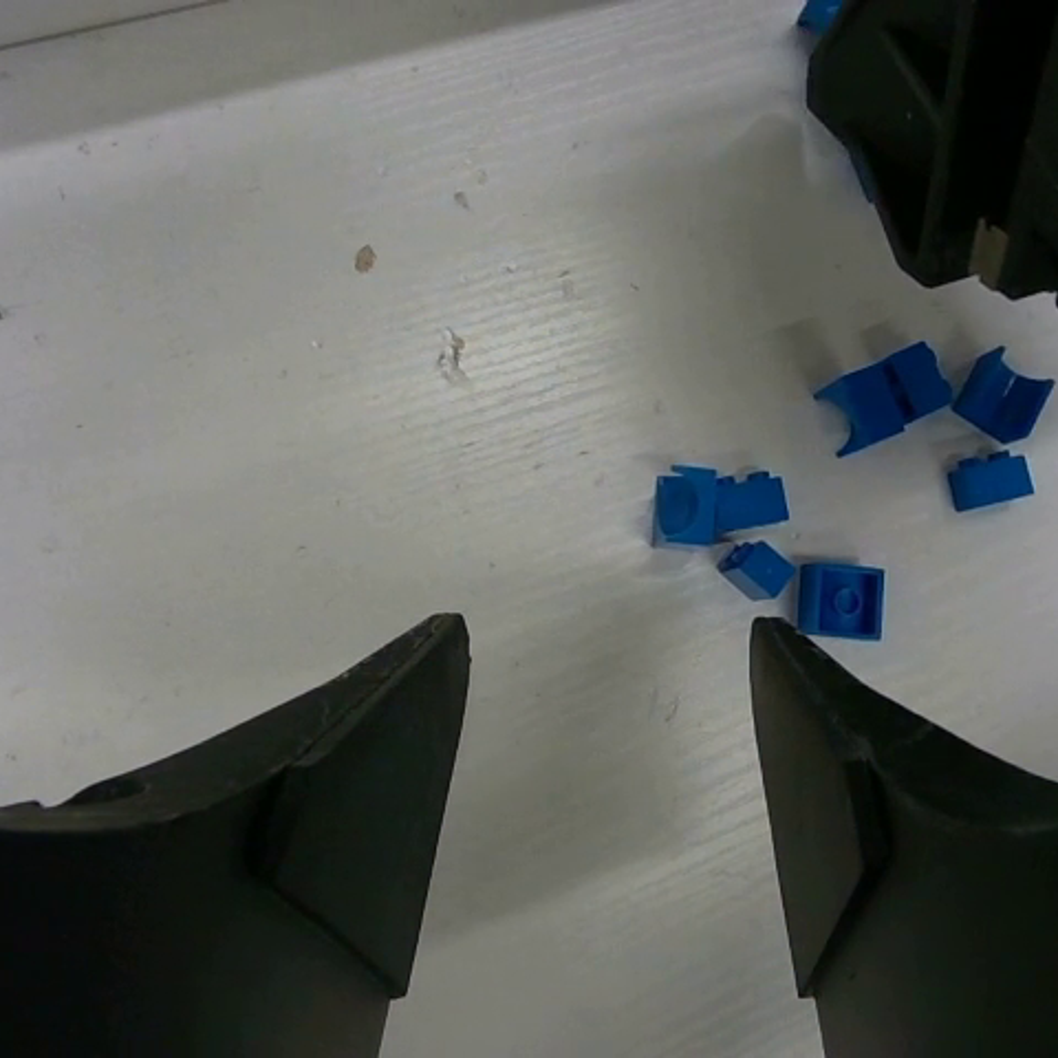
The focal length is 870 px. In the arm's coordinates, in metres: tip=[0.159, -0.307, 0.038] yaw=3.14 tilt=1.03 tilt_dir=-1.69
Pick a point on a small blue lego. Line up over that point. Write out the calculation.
Small blue lego: at (840, 596)
Spot straight below the gripper: (596, 638)
Offset right in the picture ~ 0.052 m
Offset up in the picture ~ 0.009 m
Picture right, in the arm's axes = (cos(yaw), sin(yaw)) = (cos(3.14), sin(3.14)) = (-1.000, 0.002)
Picture up, in the arm's axes = (-sin(yaw), cos(yaw)) = (-0.002, -1.000)
Move = offset right * picture right + offset up * picture up = 0.052 * (-1.000, 0.002) + 0.009 * (-0.002, -1.000) = (-0.052, -0.009) m
Goal = tip + move = (0.159, -0.307) + (-0.052, -0.009) = (0.107, -0.316) m
Length of the move = sqrt((-0.052)**2 + (-0.009)**2) = 0.053 m
Already lined up (within 0.02 m)? 0.053 >= 0.02, so no
